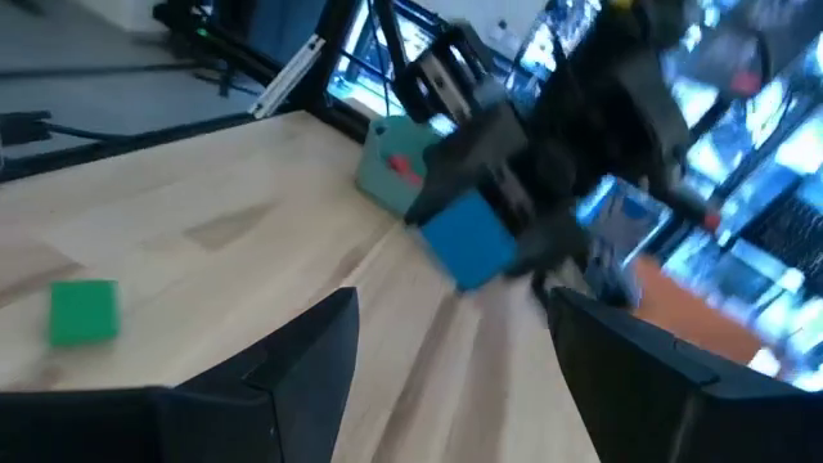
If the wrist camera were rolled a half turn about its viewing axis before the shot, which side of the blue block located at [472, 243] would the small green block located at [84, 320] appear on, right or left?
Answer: Right
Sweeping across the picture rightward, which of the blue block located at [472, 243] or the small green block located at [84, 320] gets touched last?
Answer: The blue block
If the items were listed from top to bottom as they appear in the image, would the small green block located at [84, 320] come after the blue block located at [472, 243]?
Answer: Yes
